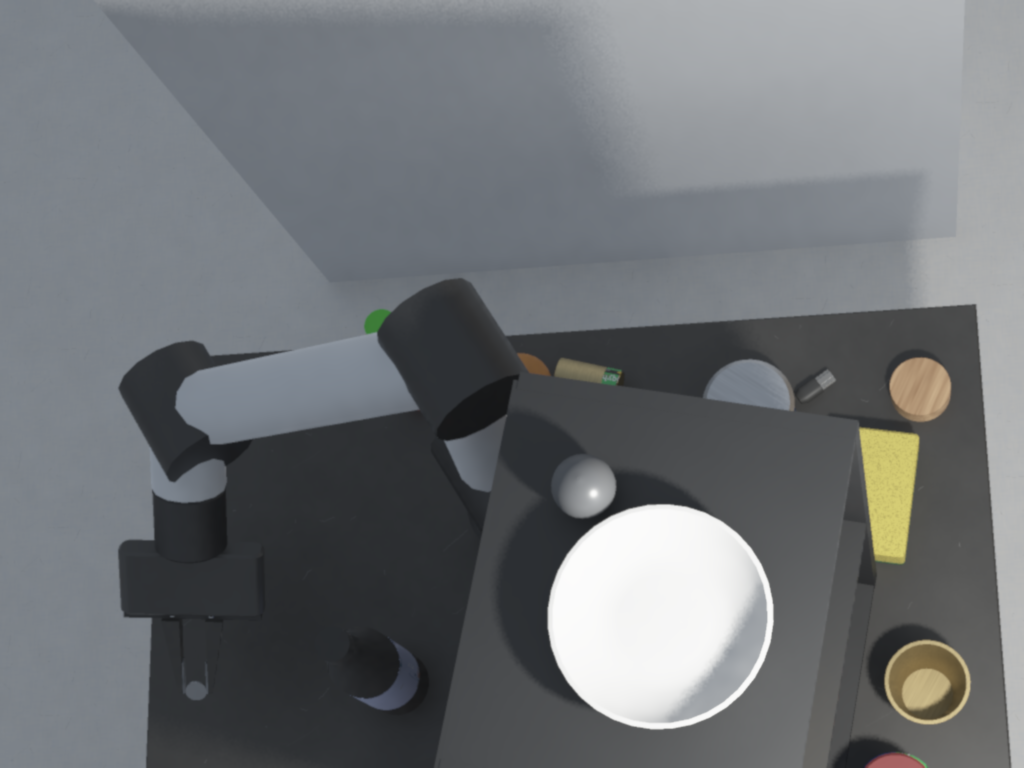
Q1. Tell me if the cup seen at (x=927, y=682) would slide into a 11 cm opening without touching the sides.
Options: Yes | No
A1. Yes

Q2. Before I pick it up, is the ball seen at (x=583, y=486) wider than 8 cm?
Options: Yes | No
A2. No

Q3. What's the actual width across the cylinder seen at (x=920, y=389)?
Options: 5 cm | 2 cm | 1 cm | 3 cm
A3. 5 cm

Q4. What is the Euclidean distance between the coin seen at (x=196, y=690) and the ball seen at (x=583, y=486)?
Options: 66 cm | 7 cm | 32 cm | 15 cm
A4. 66 cm

Q5. When you look at this picture and think about how far things are from the camera, which would you say is nearer, the cylinder seen at (x=920, y=389) or the ball seen at (x=583, y=486)?
Options: the ball | the cylinder
A5. the ball

